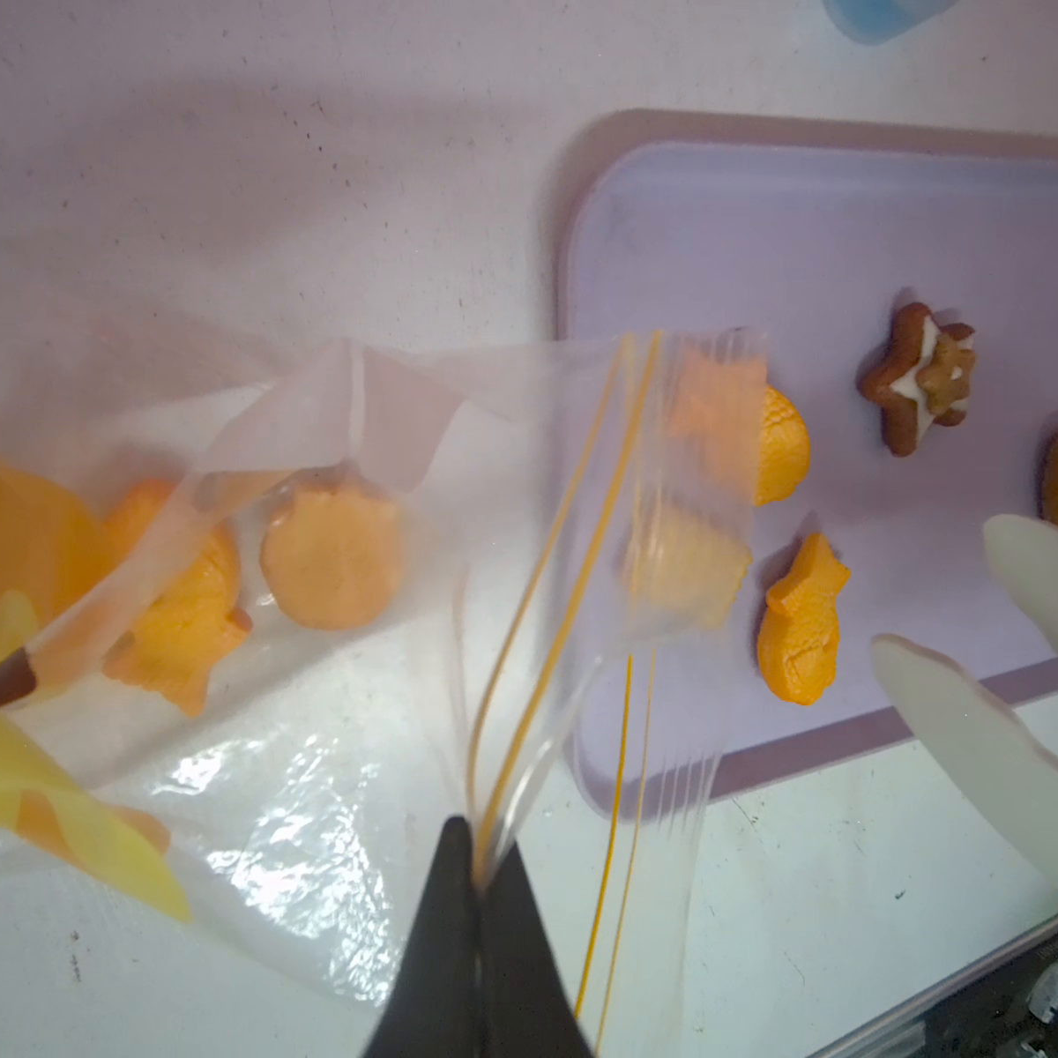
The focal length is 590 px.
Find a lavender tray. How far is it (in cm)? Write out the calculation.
Pixel: (781, 240)
Edge pixels: (861, 753), (889, 153)
Apparent size = √((889 − 861)² + (753 − 153)²) = 601 px
Actual size ≈ 23.1 cm
Depth = focal length × actual size / apparent size = 590 × 23.1 / 601 = 22.7 cm
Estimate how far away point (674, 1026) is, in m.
0.282
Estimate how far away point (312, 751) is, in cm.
19.4
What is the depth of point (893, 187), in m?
0.219
